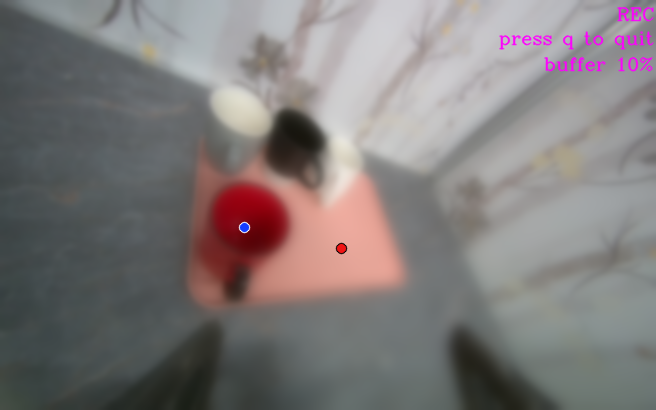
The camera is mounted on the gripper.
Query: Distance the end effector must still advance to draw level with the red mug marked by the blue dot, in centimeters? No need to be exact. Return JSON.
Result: {"answer_cm": 22}
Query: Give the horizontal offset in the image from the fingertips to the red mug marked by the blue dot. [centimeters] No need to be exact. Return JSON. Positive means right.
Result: {"right_cm": -13}
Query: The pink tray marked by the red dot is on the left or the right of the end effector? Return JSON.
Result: {"answer": "right"}
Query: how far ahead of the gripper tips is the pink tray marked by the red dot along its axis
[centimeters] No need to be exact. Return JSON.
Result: {"answer_cm": 28}
